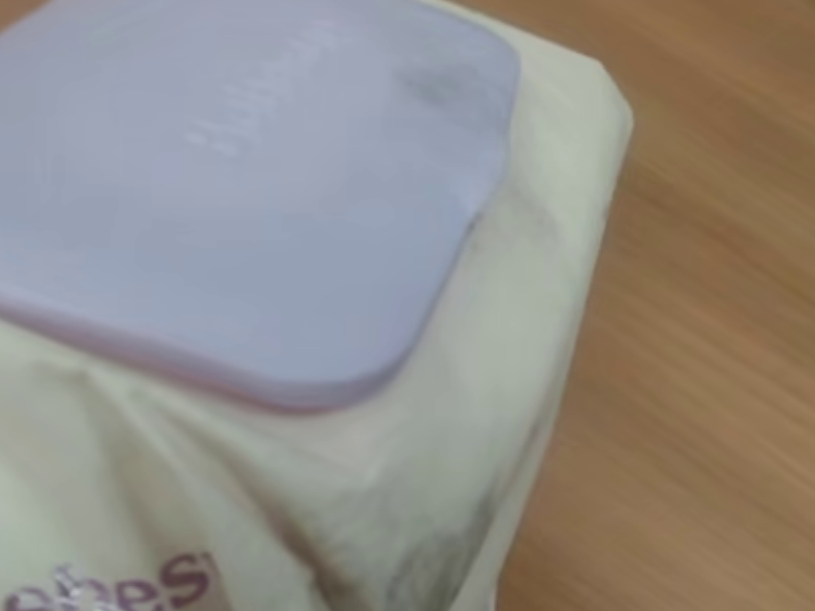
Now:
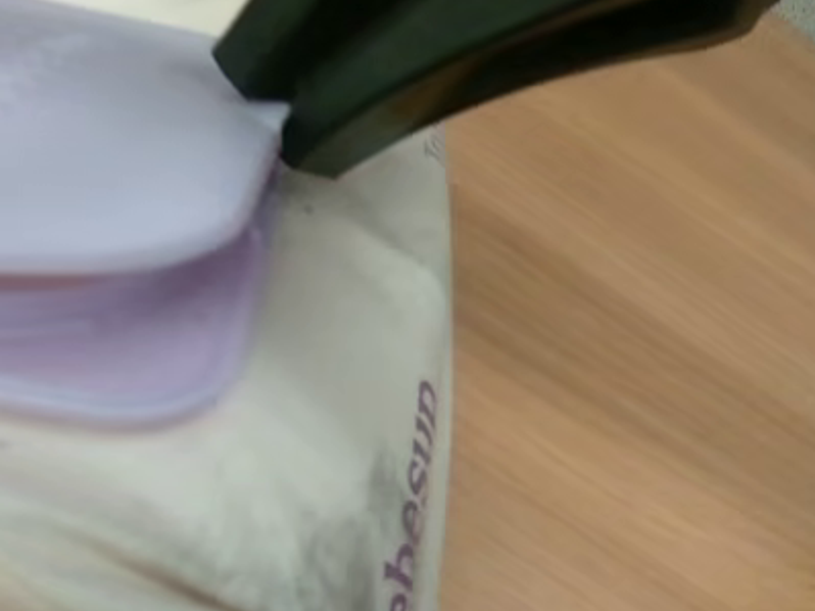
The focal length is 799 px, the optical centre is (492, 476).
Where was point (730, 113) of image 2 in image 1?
out of view
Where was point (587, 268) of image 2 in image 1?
[804, 267]
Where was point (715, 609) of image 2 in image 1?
out of view
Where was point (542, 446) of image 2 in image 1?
[769, 450]
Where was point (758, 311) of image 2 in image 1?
out of view
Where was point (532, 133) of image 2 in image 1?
[741, 128]
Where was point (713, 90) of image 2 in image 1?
out of view
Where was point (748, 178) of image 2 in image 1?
out of view
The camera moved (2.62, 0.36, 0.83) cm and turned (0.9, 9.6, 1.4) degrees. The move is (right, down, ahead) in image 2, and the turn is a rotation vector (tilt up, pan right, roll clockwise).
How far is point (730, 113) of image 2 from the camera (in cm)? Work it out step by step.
In image 1: out of view, so can't triangulate
Depth ~ 42.3 cm
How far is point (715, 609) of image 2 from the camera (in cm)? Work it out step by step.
In image 1: out of view, so can't triangulate
Depth ~ 22.7 cm
